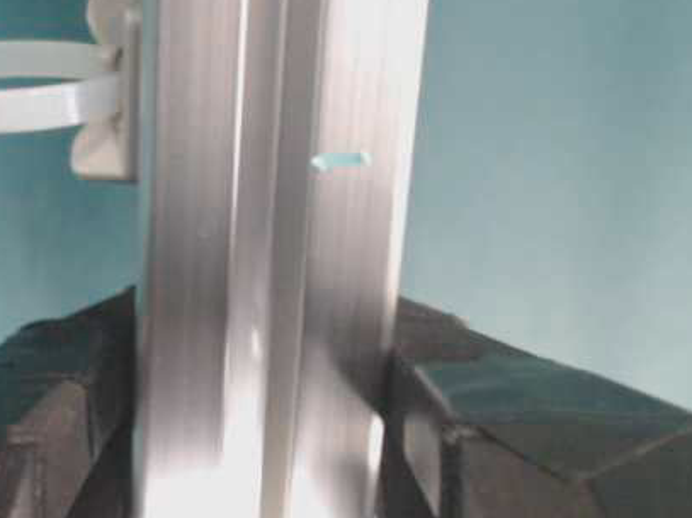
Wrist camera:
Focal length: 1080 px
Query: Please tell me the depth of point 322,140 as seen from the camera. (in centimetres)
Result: 11.9cm from the camera.
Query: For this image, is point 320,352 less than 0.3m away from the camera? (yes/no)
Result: yes
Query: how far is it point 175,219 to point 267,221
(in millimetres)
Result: Straight line: 11mm.
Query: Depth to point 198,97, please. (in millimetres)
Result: Maybe 116mm.
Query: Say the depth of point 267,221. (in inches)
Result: That's 4.8in.
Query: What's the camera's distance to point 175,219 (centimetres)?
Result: Maybe 11.8cm.
